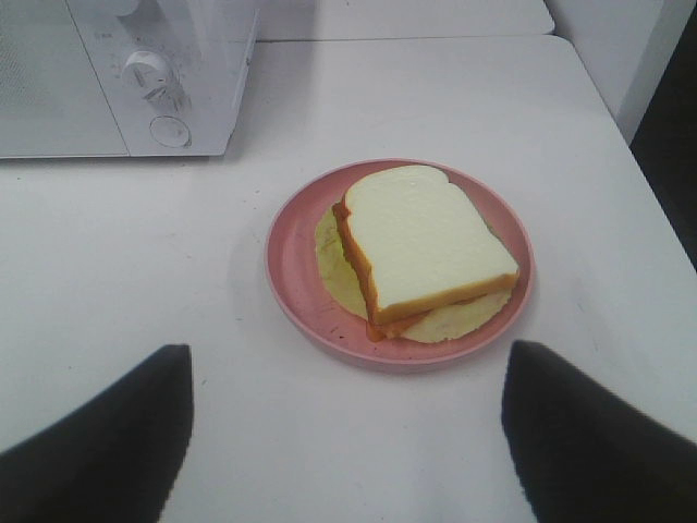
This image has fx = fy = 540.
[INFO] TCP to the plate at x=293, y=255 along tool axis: 322 millimetres
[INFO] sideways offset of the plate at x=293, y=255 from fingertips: left: 39 millimetres
